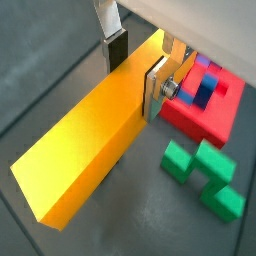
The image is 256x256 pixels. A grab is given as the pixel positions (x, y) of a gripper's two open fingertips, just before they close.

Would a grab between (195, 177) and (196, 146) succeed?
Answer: Yes

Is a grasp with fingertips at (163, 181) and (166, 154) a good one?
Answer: No

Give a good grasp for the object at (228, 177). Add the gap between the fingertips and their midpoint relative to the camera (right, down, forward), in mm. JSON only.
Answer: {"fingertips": [[189, 146], [231, 185]], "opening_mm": 89, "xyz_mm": [162, 53, 298]}

